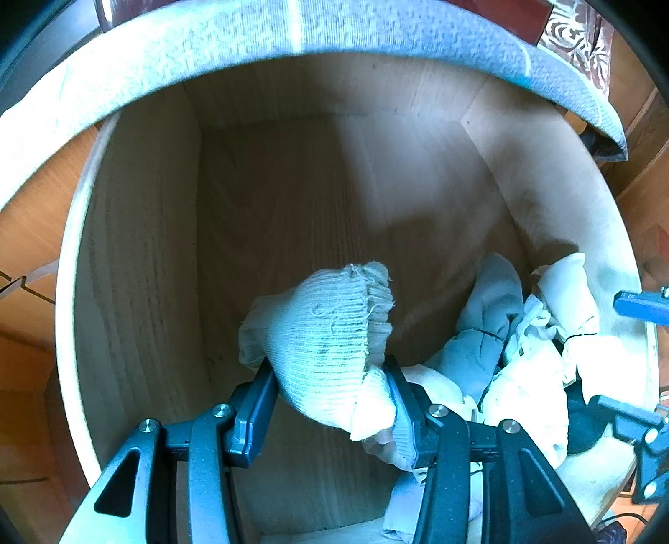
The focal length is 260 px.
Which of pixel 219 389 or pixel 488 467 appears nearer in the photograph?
pixel 488 467

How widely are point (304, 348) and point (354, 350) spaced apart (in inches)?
0.75

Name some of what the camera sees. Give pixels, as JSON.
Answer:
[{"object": "drawer", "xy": [138, 260]}]

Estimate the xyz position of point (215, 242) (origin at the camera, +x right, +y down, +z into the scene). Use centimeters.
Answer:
(-10.3, -4.3, 21.1)

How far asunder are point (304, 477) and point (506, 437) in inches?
6.72

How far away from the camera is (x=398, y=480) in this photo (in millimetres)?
168

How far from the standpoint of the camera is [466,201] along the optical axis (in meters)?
0.238

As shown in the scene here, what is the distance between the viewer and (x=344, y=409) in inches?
3.40

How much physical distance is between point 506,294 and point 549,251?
101 millimetres

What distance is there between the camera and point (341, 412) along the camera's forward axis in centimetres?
8.6

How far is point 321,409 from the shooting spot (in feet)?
0.289

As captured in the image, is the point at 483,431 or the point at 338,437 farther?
the point at 338,437

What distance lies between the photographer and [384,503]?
16.2 centimetres

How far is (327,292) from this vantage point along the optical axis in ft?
0.325

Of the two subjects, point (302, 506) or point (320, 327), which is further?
point (302, 506)

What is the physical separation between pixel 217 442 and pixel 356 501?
176 mm

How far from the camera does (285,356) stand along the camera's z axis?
0.097 meters

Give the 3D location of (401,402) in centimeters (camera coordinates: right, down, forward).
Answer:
(2.5, 3.9, 8.2)
